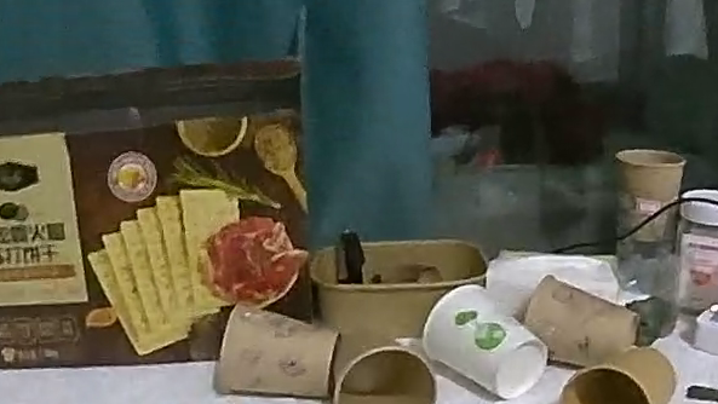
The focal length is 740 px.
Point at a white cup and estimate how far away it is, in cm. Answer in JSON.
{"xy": [476, 339], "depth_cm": 56.5}
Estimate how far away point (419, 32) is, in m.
0.67
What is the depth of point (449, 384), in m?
0.60
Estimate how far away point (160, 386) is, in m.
0.61
